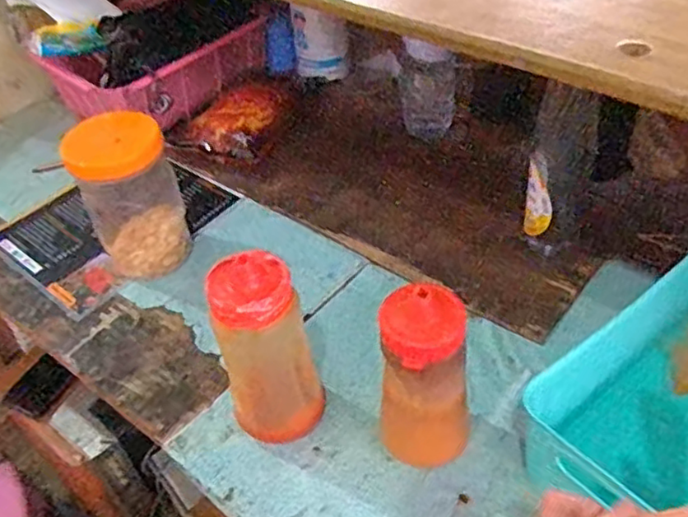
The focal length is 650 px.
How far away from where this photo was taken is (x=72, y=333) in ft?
2.269

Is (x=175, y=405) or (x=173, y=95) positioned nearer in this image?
(x=175, y=405)

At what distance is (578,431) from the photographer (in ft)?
1.839

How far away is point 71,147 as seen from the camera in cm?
66.6

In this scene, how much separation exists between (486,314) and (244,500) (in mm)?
294

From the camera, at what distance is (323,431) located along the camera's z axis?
1.927 ft

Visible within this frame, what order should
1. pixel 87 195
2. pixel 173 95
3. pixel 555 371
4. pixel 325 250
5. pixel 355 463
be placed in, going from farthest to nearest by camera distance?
pixel 173 95
pixel 325 250
pixel 87 195
pixel 355 463
pixel 555 371

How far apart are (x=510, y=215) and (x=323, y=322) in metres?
0.262

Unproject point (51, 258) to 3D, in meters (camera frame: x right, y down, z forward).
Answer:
(-0.348, 0.000, 0.776)

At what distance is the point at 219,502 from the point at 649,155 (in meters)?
0.605

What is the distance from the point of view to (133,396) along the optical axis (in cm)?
62.1

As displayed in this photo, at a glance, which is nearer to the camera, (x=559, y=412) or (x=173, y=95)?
(x=559, y=412)

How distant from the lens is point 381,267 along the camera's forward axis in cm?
73.4

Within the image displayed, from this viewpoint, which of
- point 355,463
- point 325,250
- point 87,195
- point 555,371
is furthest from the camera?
point 325,250

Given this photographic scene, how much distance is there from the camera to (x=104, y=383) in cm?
64.7

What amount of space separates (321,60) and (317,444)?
0.642 m

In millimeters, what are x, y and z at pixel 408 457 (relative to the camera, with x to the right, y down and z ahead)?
(51, 157, 516)

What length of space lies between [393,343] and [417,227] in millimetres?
355

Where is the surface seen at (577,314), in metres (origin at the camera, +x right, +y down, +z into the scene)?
(0.233, 0.056, 0.651)

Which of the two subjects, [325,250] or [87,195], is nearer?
[87,195]

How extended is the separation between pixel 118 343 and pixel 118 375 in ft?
0.152

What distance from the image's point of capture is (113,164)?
65.3cm

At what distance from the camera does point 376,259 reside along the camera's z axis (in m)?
0.743
